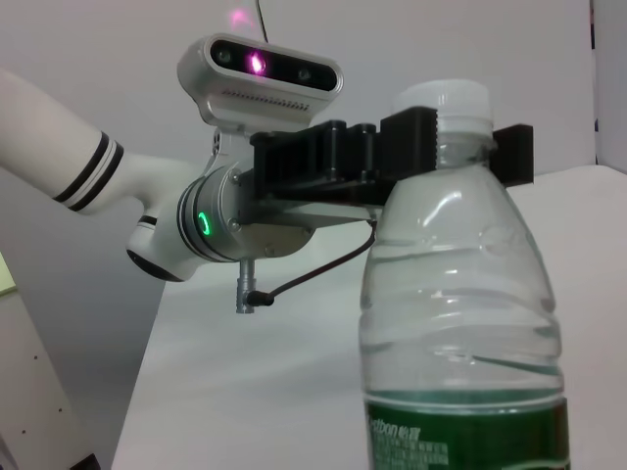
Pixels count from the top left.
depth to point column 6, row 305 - 47.8 inches.
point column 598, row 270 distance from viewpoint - 21.8 inches.
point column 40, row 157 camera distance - 15.7 inches.
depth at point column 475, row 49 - 29.3 inches.
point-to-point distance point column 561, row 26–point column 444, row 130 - 26.4 inches.
